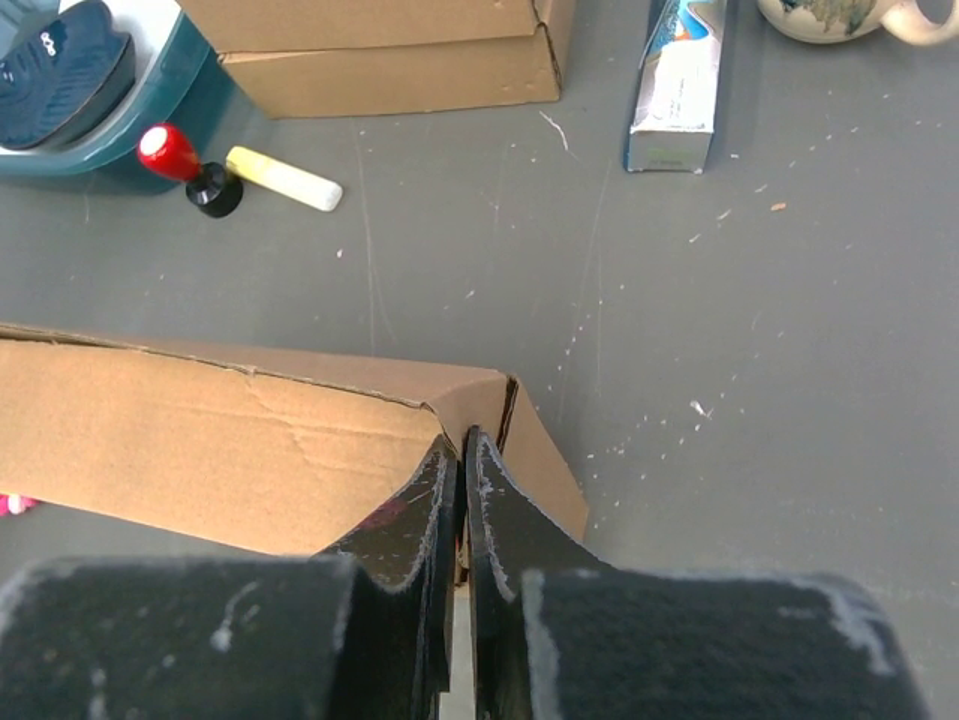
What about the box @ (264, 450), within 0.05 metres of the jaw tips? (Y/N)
N
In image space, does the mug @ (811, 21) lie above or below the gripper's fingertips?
In the image, the mug @ (811, 21) is above the gripper's fingertips.
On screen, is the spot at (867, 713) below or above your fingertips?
In the image, the spot at (867, 713) is below the fingertips.
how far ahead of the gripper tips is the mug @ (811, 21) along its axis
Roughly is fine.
Roughly 0.29 metres ahead of the tips.
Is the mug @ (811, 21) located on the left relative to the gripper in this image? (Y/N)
N
